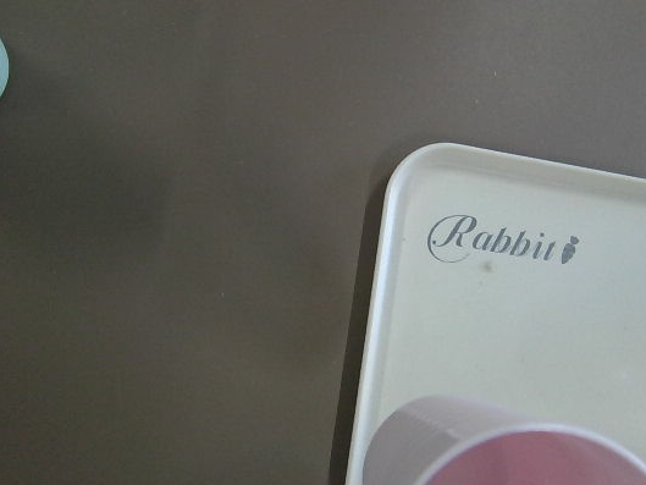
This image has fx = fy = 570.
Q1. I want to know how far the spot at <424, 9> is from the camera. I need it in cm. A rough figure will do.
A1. In camera coordinates, the spot at <424, 9> has a depth of 32 cm.

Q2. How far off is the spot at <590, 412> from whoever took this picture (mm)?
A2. In this image, the depth of the spot at <590, 412> is roughly 315 mm.

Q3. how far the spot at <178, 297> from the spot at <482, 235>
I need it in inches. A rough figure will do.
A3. From the spot at <178, 297> to the spot at <482, 235> it is 7 in.

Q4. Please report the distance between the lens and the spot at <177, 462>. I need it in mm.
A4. From the lens, the spot at <177, 462> is about 286 mm away.

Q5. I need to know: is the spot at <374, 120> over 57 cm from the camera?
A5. No.

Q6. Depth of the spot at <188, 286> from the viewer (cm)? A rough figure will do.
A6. In camera coordinates, the spot at <188, 286> has a depth of 29 cm.

